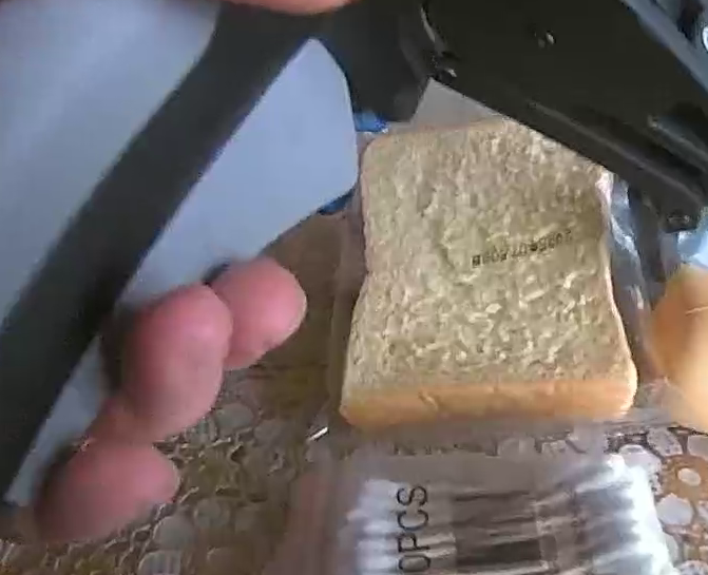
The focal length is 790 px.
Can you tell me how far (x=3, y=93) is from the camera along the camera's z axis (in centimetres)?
7.3

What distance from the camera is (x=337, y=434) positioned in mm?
230

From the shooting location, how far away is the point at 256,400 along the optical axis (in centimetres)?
24.6

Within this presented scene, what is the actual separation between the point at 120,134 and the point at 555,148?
0.563 ft

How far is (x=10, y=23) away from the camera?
73 millimetres

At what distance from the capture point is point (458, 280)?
0.222m

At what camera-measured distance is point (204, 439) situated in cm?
23.2

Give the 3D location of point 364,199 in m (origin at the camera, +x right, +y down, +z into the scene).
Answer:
(0.003, -0.026, 0.237)

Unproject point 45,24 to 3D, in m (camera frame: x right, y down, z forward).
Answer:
(-0.033, -0.028, 0.075)

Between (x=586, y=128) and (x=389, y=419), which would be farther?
(x=389, y=419)

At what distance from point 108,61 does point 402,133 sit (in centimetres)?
16.9

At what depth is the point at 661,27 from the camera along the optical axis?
0.113 meters

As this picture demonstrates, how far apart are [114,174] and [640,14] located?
3.14 inches

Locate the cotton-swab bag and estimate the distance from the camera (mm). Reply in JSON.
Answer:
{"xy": [493, 570], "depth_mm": 160}

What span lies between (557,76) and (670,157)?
0.119 ft

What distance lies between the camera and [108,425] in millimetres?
103

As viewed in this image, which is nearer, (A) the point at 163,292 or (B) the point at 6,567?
(A) the point at 163,292

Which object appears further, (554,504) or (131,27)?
(554,504)
